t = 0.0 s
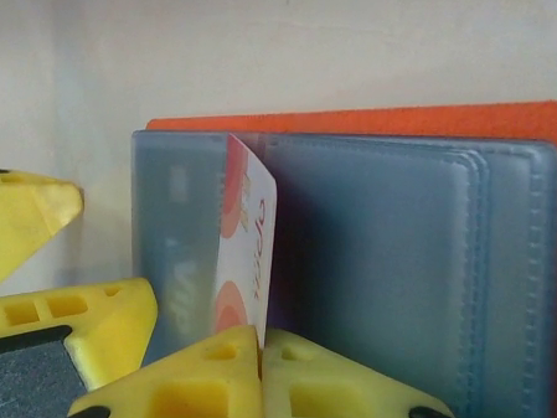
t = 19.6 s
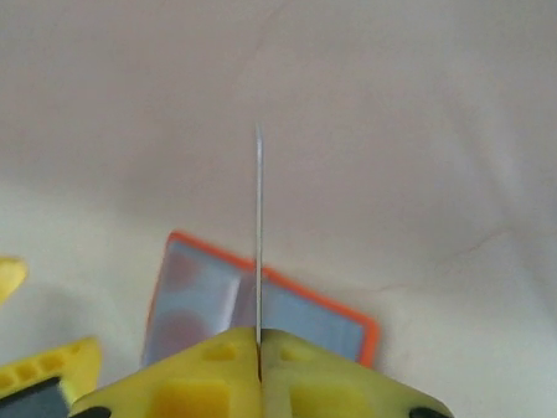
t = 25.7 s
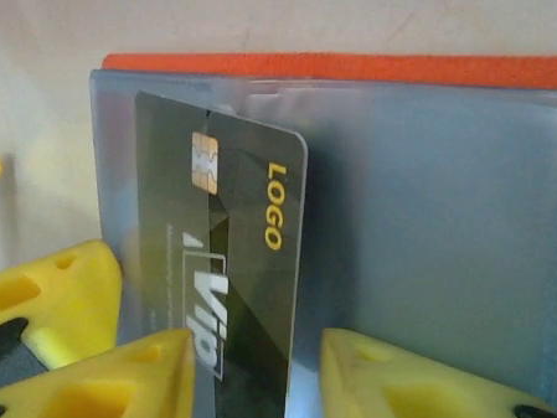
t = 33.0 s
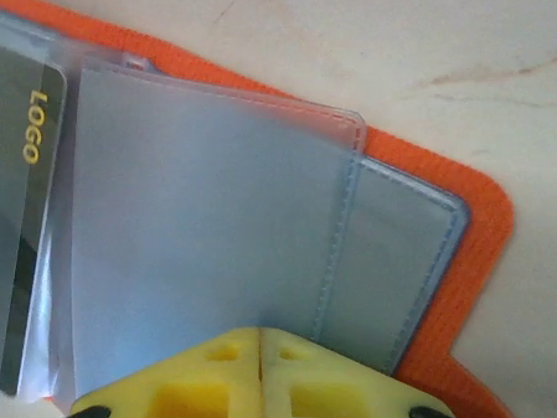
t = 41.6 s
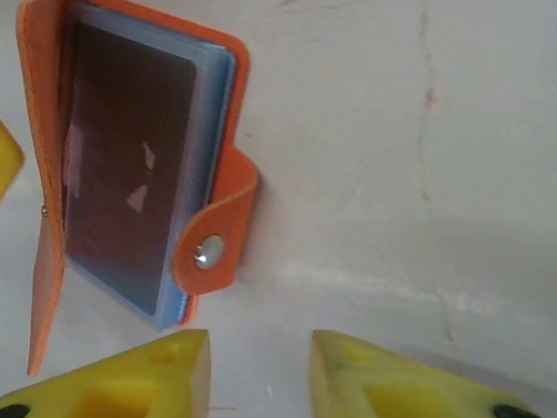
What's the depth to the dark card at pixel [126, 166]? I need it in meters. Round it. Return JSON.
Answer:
{"estimate_m": 0.15}
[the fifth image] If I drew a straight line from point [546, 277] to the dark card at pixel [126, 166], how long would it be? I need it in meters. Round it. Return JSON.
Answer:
{"estimate_m": 0.12}
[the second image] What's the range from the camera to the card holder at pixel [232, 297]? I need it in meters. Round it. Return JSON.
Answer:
{"estimate_m": 0.29}
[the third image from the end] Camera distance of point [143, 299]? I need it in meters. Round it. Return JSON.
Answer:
{"estimate_m": 0.13}
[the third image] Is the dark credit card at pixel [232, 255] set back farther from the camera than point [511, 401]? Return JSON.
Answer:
{"estimate": true}
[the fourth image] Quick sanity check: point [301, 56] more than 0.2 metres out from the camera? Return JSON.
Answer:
{"estimate": false}
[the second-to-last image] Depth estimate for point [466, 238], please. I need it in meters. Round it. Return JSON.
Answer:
{"estimate_m": 0.08}
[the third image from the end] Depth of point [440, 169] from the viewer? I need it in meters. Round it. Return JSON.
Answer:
{"estimate_m": 0.08}
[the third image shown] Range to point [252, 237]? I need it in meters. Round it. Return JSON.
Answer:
{"estimate_m": 0.10}
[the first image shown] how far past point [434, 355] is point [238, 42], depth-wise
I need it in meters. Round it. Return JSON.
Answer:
{"estimate_m": 0.05}
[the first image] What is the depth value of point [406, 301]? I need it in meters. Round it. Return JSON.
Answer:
{"estimate_m": 0.08}
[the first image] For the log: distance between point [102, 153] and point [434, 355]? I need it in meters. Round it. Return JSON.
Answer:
{"estimate_m": 0.17}
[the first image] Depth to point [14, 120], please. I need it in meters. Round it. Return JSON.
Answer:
{"estimate_m": 0.32}
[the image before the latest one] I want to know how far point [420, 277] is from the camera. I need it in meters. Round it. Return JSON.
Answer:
{"estimate_m": 0.08}
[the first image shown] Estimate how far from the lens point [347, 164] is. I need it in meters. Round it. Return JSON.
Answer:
{"estimate_m": 0.09}
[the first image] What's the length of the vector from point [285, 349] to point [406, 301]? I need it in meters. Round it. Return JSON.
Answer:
{"estimate_m": 0.02}
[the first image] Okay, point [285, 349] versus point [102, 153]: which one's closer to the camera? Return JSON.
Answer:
{"estimate": "point [285, 349]"}
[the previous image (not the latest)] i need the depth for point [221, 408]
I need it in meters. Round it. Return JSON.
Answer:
{"estimate_m": 0.07}
